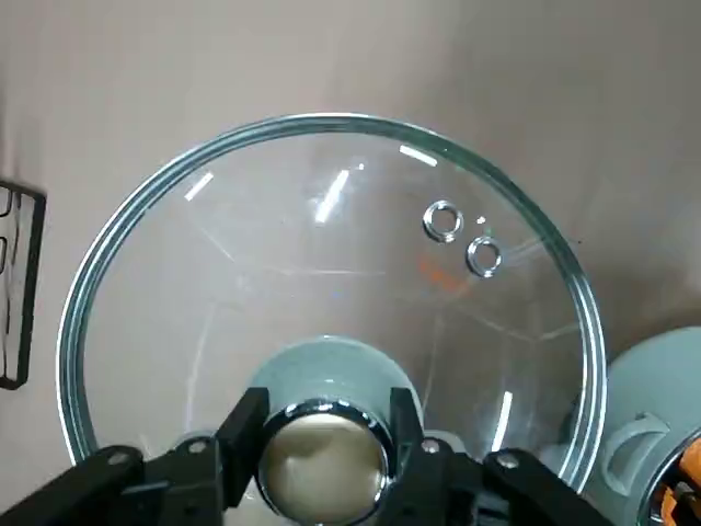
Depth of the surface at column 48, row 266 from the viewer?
approx. 17.6 in
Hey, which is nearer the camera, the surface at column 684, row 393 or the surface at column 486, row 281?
the surface at column 486, row 281
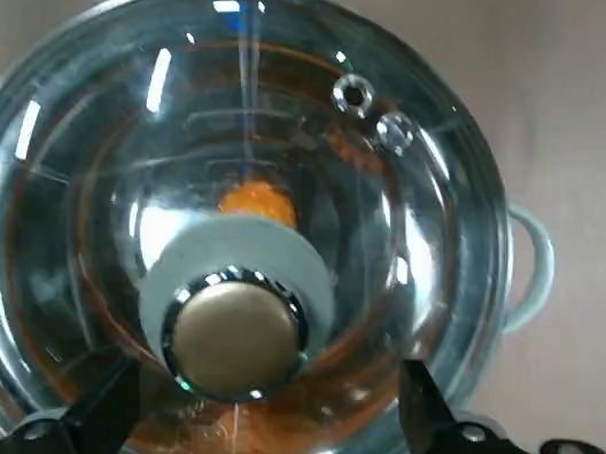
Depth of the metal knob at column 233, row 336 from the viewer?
approx. 4.9 in
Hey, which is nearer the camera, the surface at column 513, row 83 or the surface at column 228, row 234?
the surface at column 228, row 234
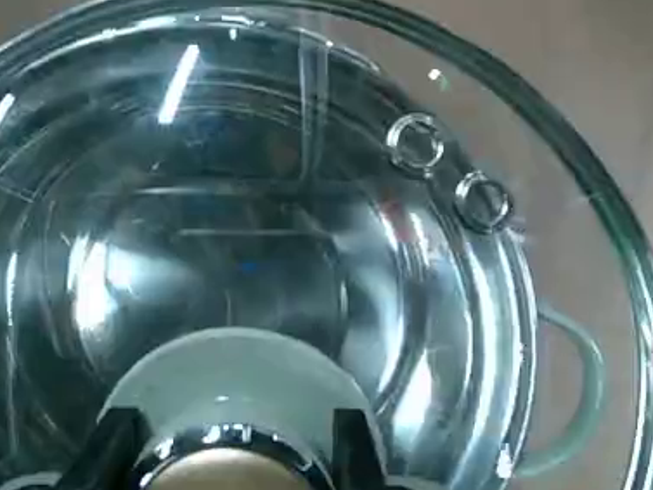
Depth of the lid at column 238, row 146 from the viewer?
approx. 8.5 in
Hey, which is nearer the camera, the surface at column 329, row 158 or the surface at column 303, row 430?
the surface at column 303, row 430
